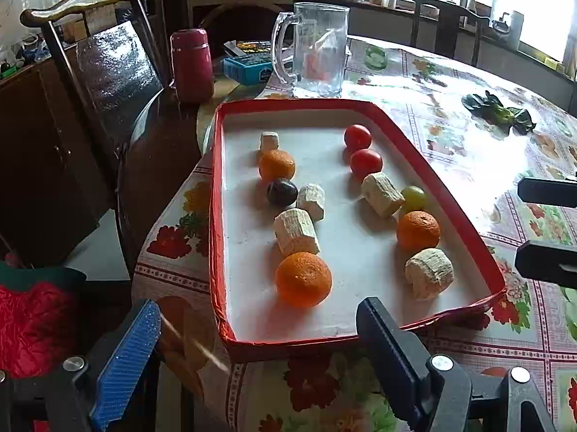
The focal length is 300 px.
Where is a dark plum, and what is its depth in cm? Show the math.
Location: (281, 192)
Endpoints: (267, 193), (297, 193)
Apparent span = 297 − 267 = 30 px
Actual span ≈ 2.5 cm
Distance from the camera = focal length × actual span / apparent span = 300 × 2.5 / 30 = 25.0 cm
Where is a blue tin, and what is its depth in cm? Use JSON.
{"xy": [248, 68], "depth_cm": 46.0}
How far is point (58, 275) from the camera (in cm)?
44.9
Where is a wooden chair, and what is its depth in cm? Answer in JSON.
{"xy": [110, 61], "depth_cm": 56.3}
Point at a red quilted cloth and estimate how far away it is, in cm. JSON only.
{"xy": [17, 325], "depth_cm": 35.8}
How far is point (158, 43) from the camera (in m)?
1.38
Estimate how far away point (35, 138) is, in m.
0.83
